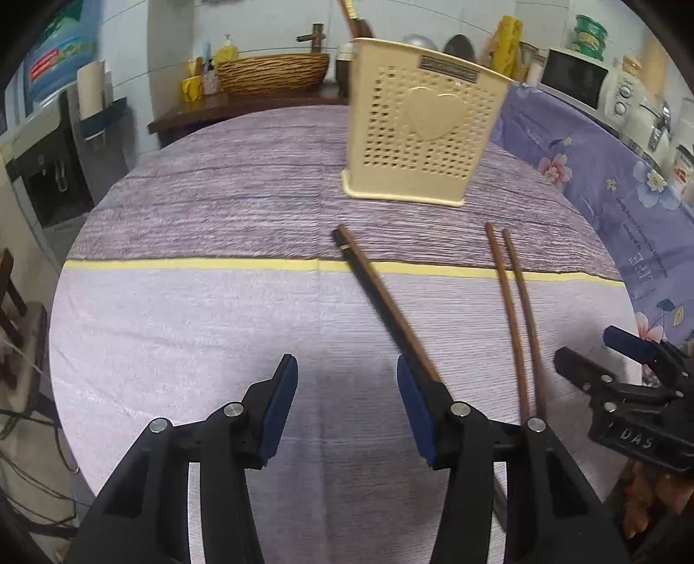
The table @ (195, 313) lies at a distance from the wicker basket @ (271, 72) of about 75.2 centimetres.
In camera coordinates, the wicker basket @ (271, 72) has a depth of 54.0 centimetres.
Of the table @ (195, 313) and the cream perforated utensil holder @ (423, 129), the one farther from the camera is the cream perforated utensil holder.
